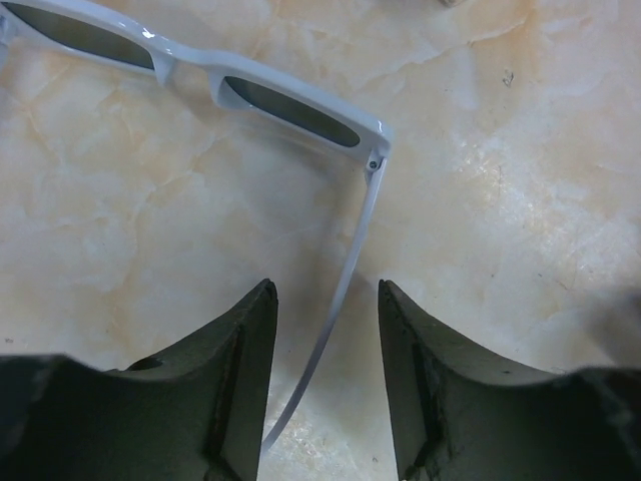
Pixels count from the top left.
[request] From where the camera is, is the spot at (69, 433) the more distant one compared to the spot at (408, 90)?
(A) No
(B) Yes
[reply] (A) No
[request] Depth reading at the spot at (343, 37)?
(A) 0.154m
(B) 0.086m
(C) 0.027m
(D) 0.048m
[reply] (A) 0.154m
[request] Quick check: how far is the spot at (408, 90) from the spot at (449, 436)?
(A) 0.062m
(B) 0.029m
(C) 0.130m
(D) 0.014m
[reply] (C) 0.130m
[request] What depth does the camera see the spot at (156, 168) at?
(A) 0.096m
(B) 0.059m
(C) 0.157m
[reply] (C) 0.157m
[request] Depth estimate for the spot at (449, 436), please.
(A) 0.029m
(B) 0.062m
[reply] (B) 0.062m
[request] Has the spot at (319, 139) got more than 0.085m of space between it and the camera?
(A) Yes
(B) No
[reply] (A) Yes
